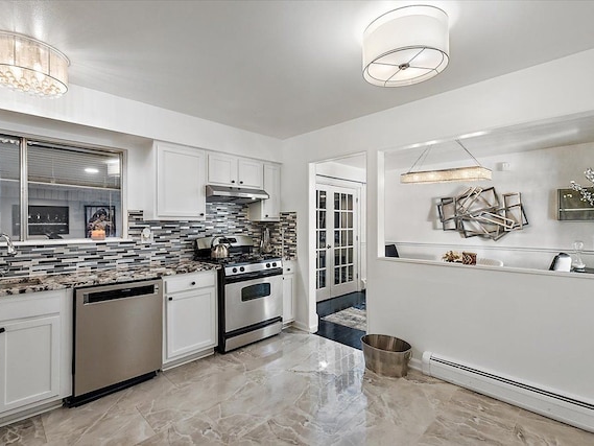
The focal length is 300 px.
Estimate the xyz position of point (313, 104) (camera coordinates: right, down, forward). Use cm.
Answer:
(16, -114, 294)

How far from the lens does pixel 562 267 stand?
124 inches

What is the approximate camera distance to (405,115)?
290 cm

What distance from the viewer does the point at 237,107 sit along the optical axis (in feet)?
9.72

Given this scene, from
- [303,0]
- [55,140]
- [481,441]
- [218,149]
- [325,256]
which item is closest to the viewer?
[303,0]

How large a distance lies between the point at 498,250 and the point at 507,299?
266 cm

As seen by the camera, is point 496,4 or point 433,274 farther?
point 433,274

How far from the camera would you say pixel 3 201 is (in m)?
2.45

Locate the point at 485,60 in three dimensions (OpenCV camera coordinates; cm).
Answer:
(132, -114, 214)

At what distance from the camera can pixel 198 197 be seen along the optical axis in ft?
10.8

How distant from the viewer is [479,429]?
1.98m

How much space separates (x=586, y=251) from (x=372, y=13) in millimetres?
4281

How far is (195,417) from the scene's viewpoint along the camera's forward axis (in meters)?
2.10

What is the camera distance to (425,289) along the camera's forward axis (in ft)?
9.18

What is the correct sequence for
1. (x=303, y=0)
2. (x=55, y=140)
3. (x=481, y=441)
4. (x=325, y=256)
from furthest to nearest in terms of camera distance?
(x=325, y=256), (x=55, y=140), (x=481, y=441), (x=303, y=0)

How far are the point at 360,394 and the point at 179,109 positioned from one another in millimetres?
3051

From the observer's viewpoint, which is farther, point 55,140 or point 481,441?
point 55,140

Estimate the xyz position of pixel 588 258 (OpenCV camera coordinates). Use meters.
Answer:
(3.74, 0.46, 3.94)

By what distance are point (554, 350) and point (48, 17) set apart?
3799 millimetres

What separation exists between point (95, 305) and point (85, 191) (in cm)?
122

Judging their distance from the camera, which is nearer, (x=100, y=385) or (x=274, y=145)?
(x=100, y=385)

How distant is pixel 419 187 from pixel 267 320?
3.65 metres

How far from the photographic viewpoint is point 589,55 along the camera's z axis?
2.02 metres
